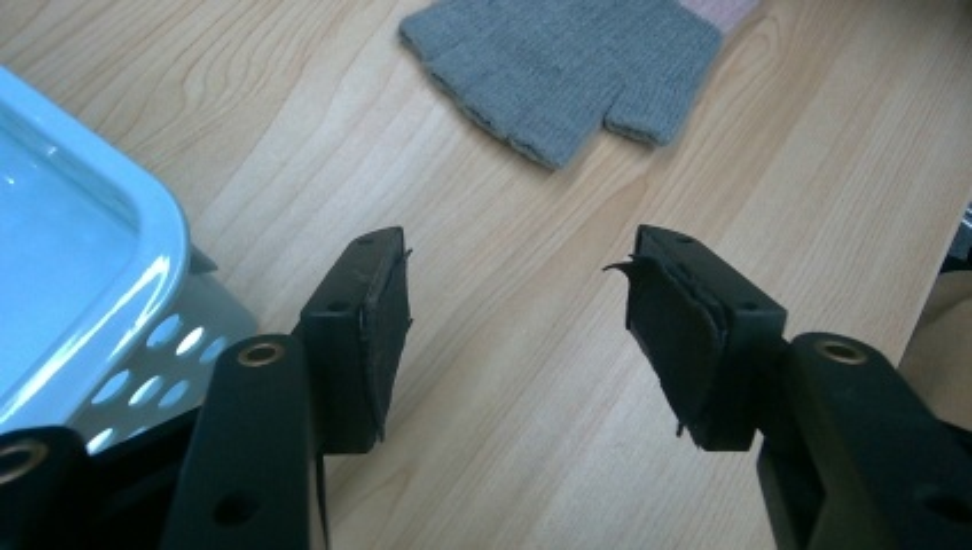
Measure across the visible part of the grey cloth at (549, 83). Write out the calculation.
True size ≈ 11.0 cm
Edge pixels: (439, 83), (700, 83)
Size in pixels = 700 − 439 = 261 px
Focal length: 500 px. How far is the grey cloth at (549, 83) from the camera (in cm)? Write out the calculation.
Distance from the camera = focal length × true size / size in pixels = 500 × 11.0 / 261 = 21.1 cm
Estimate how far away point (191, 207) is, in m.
0.175
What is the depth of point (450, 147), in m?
0.196
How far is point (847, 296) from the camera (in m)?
0.198
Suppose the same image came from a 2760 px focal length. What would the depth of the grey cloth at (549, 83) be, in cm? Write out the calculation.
Distance from the camera = focal length × true size / size in pixels = 2760 × 11.0 / 261 = 116.3 cm
